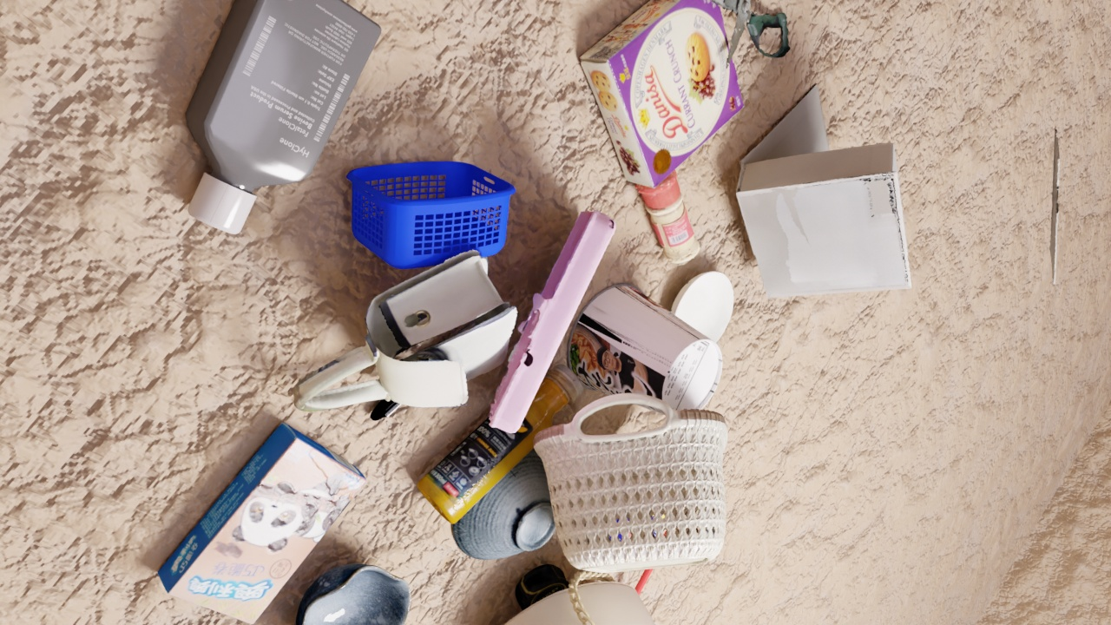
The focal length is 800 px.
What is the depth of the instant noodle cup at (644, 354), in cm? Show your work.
Edge pixels: (579, 316), (711, 399)
Physical span ≈ 16.2 cm
Span in the image = √((711 − 579)² + (399 − 316)²) = 156 px
Depth = focal length × physical span ÷ span in the image = 800 × 16.2 ÷ 156 = 83.1 cm
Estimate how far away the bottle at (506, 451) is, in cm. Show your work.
Edge pixels: (432, 506), (571, 371)
Physical span ≈ 19.0 cm
Span in the image = √((571 − 432)² + (506 − 371)²) = 194 px
Depth = focal length × physical span ÷ span in the image = 800 × 19.0 ÷ 194 = 78.4 cm
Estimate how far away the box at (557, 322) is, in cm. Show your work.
Edge pixels: (600, 213), (495, 429)
Physical span ≈ 21.5 cm
Span in the image = √((600 − 495)² + (429 − 213)²) = 240 px
Depth = focal length × physical span ÷ span in the image = 800 × 21.5 ÷ 240 = 71.7 cm
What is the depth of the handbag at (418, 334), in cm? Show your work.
Edge pixels: (471, 250), (327, 410)
Physical span ≈ 16.9 cm
Span in the image = √((471 − 327)² + (410 − 250)²) = 215 px
Depth = focal length × physical span ÷ span in the image = 800 × 16.9 ÷ 215 = 62.9 cm
